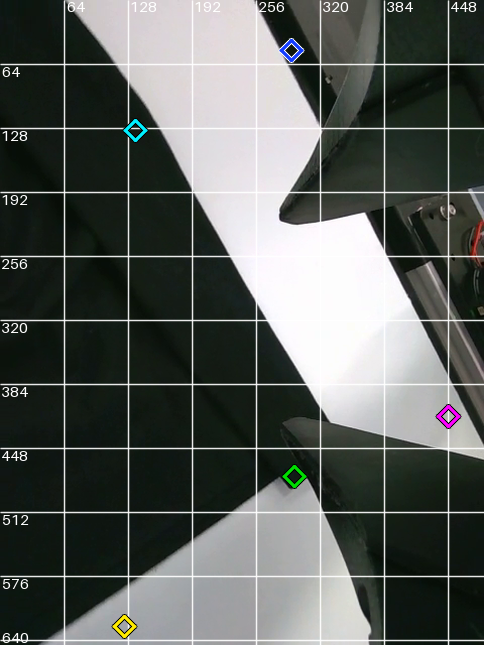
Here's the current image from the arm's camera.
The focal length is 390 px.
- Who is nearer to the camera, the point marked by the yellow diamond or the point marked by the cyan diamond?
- the point marked by the yellow diamond
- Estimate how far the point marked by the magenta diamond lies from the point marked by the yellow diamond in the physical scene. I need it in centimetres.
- roughly 25.7 cm
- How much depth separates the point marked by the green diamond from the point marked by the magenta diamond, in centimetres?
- roughly 8.7 cm
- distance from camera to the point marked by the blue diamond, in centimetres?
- roughly 31.5 cm
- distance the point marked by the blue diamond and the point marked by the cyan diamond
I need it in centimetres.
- roughly 18.4 cm
